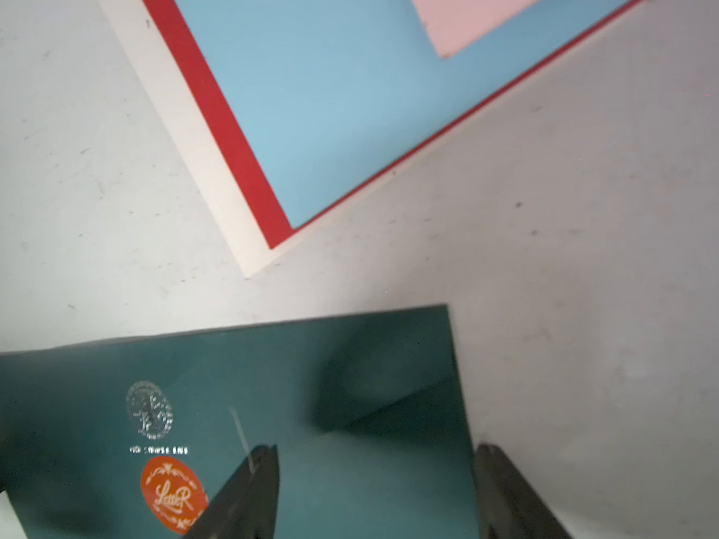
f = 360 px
What's the horizontal offset of the green envelope near [352, 386] from the tool tip in this view? (in cm)
0.5 cm left
How far ahead along the tool axis is the green envelope near [352, 386] from the TCP? (in cm)
1.0 cm
In the robot's wrist image, does the tool tip move up or down to aim at the green envelope near [352, 386]?
up
